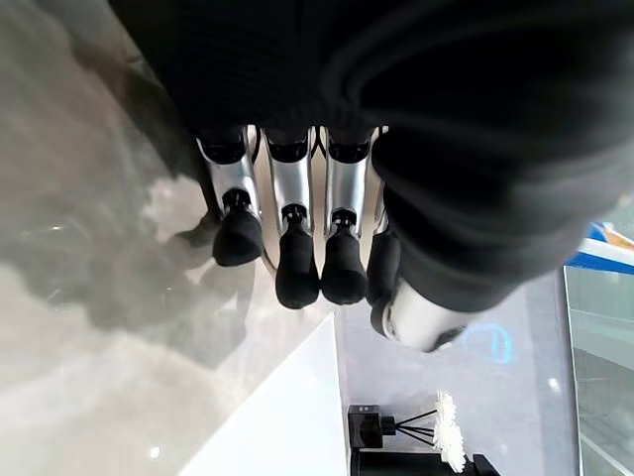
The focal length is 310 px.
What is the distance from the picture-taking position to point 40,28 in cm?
7.4

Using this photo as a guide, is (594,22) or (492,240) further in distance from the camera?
(492,240)

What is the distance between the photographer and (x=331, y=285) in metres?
0.118

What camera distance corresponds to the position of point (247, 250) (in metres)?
0.115

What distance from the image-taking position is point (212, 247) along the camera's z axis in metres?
0.130

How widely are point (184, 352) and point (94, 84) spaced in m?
0.088

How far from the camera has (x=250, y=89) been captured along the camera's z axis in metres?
0.069

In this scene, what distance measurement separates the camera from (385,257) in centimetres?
13.2

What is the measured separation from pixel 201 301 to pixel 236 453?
7.8 cm

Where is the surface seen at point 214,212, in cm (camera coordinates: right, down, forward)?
(-4.6, -1.9, 13.3)

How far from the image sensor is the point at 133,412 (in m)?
0.091

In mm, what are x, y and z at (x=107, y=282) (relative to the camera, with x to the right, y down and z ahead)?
(-56, 6, 82)

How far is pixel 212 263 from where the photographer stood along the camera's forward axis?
0.412ft

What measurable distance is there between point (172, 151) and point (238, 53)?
62 millimetres

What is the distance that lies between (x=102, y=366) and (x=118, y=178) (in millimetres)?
54

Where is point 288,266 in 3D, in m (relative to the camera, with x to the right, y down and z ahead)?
(-0.013, 0.004, 0.125)

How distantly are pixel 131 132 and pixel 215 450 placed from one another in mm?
126

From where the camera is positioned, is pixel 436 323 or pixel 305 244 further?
pixel 305 244

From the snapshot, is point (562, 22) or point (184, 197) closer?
point (562, 22)

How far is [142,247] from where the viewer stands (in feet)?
0.306

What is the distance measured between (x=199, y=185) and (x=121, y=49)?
0.047m

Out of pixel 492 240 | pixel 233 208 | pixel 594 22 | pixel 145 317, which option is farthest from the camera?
pixel 233 208

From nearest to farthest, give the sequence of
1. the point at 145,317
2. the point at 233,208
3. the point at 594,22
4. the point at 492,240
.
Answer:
the point at 594,22, the point at 492,240, the point at 145,317, the point at 233,208
